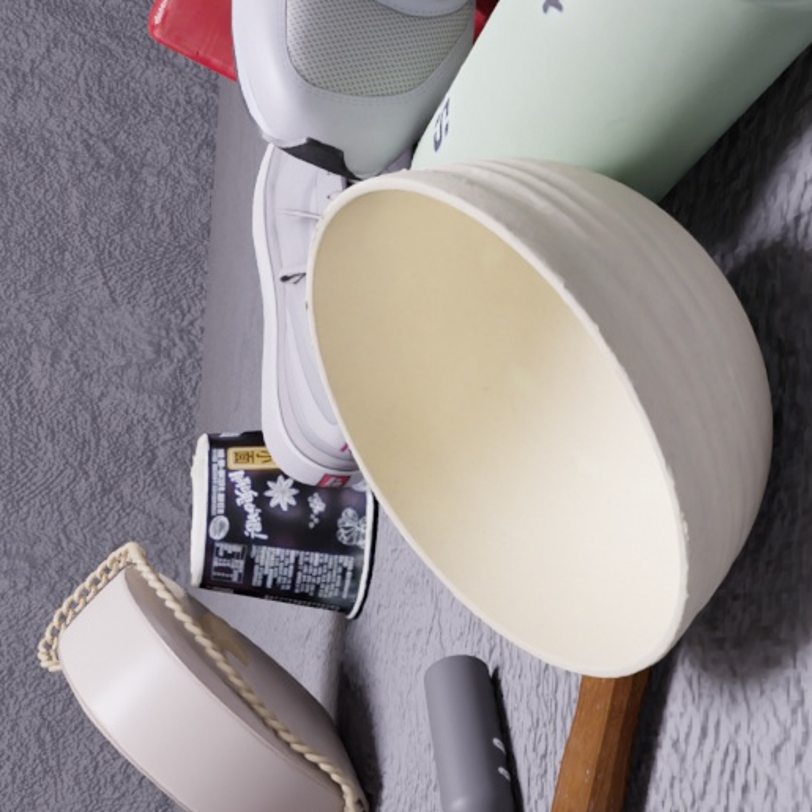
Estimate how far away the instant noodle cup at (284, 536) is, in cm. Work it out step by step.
Edges: (191, 520), (378, 520)
True size across the view ≈ 12.6 cm
Size in the image = 378 − 191 = 187 px
Focal length ≈ 1450 px
Distance from the camera = focal length × true size / size in the image = 1450 × 12.6 / 187 = 97.7 cm
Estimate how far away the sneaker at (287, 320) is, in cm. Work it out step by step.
Edges: (297, 158), (310, 484)
True size across the view ≈ 18.8 cm
Size in the image = √((310 − 297)² + (484 − 158)²) = 326 px
Distance from the camera = focal length × true size / size in the image = 1450 × 18.8 / 326 = 83.6 cm
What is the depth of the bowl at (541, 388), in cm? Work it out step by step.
Edges: (557, 165), (557, 669)
True size across the view ≈ 14.2 cm
Size in the image = 669 − 165 = 504 px
Distance from the camera = focal length × true size / size in the image = 1450 × 14.2 / 504 = 40.9 cm
